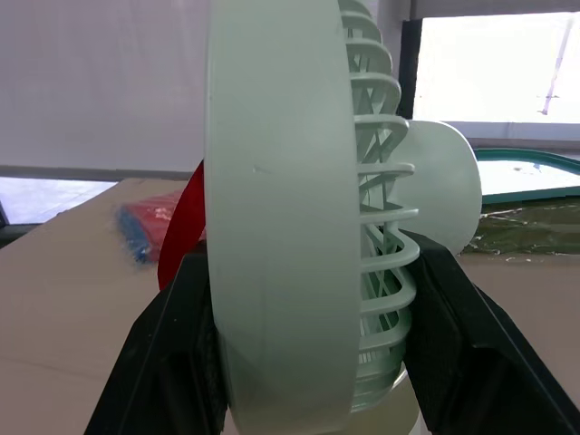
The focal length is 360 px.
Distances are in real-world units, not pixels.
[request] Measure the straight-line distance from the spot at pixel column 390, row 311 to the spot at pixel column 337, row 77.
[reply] Approximately 4.4 cm
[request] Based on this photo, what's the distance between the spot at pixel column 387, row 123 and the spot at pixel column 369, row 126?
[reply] Approximately 0.5 cm
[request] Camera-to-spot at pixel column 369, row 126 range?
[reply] Approximately 7.4 cm
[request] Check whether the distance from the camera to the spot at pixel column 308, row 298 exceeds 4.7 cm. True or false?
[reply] True
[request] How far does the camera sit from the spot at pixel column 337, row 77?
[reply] Approximately 6.3 cm
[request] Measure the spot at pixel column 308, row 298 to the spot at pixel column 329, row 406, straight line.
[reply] Approximately 2.5 cm
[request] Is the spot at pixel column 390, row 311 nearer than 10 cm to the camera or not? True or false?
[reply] True
